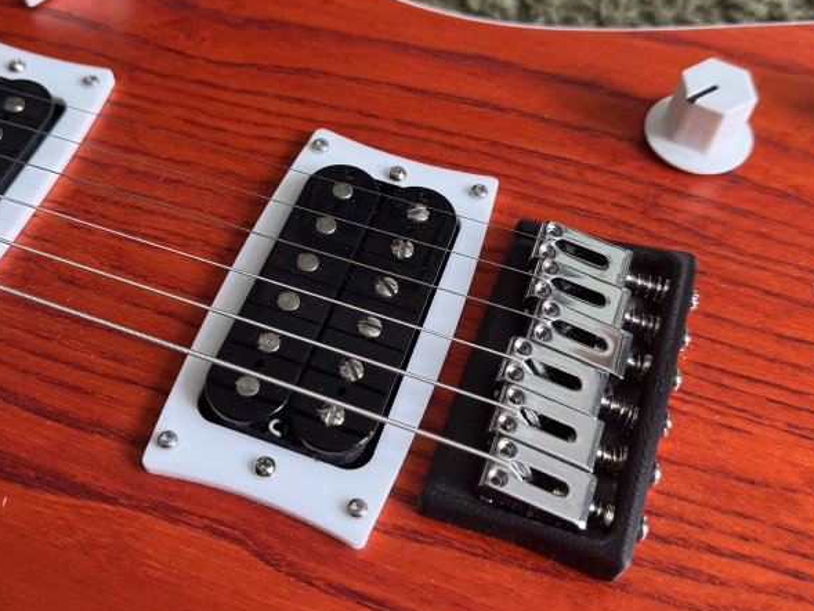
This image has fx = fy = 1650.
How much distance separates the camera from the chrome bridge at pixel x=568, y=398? Roughly 35.8 centimeters.
